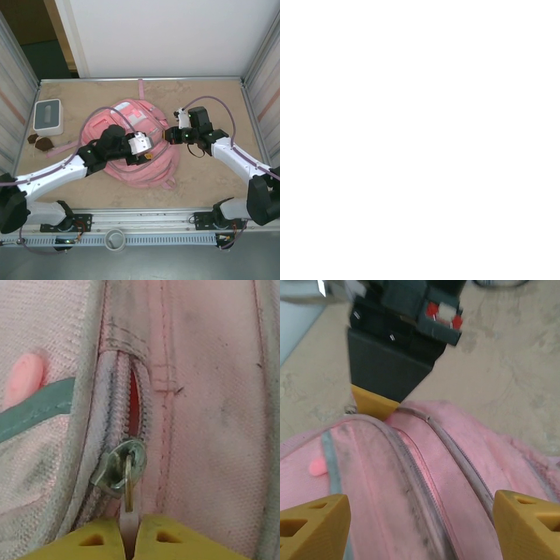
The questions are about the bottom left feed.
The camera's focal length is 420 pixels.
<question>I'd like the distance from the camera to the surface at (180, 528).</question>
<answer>8.8 centimeters.</answer>
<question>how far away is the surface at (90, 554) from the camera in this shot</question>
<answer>7.7 centimeters.</answer>
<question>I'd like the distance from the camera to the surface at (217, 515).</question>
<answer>Estimated at 12.1 centimeters.</answer>
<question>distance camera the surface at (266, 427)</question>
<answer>Close to 12.3 centimeters.</answer>
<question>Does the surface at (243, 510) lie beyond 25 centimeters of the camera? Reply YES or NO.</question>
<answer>NO</answer>
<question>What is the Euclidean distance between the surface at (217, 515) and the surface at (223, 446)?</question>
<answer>roughly 2.0 centimeters</answer>
